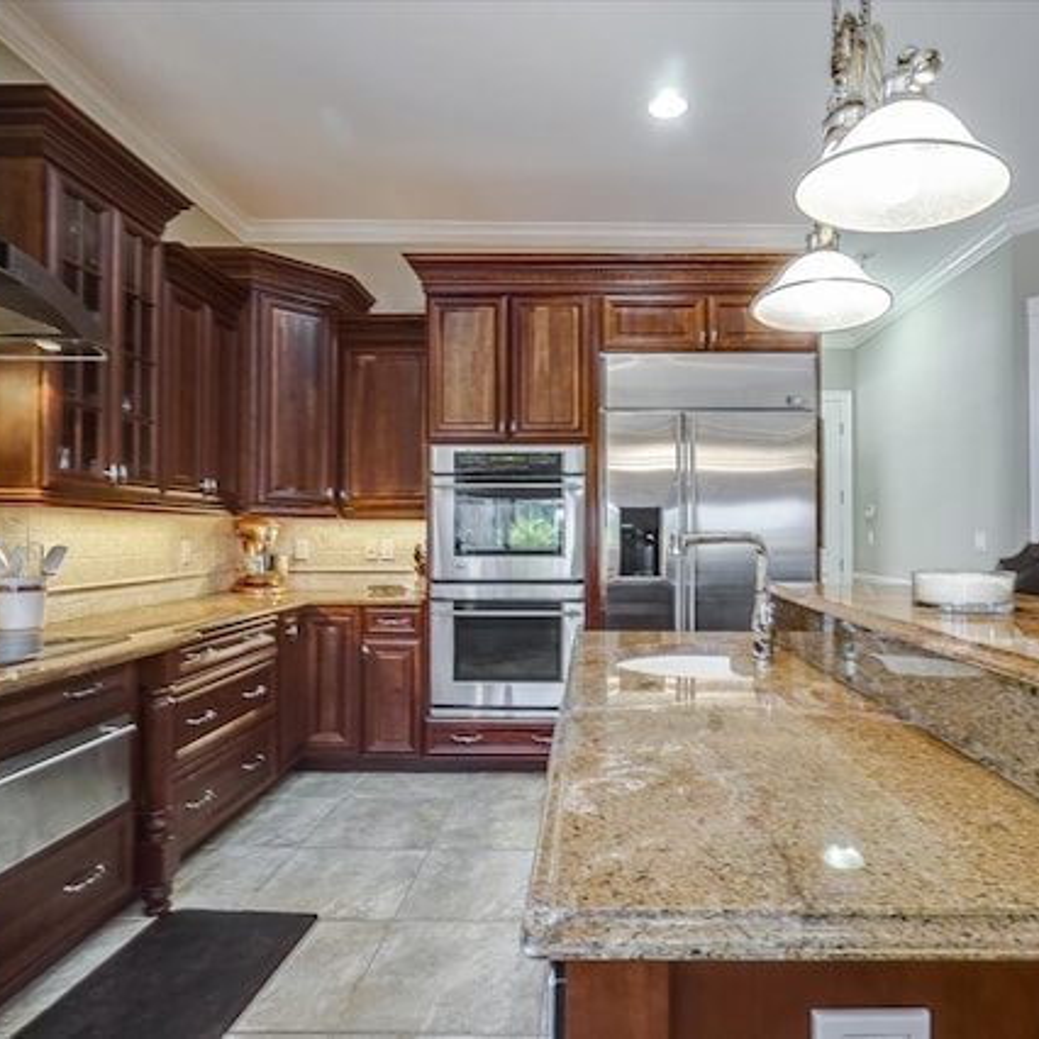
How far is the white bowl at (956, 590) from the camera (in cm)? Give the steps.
Edge pixels: (911, 592), (1014, 592)
Actual size ≈ 22.0 cm
Size in the image = 1014 - 911 = 103 px
Focal length ≈ 710 px
Depth = focal length · actual size / size in the image = 710 · 22.0 / 103 = 151.7 cm
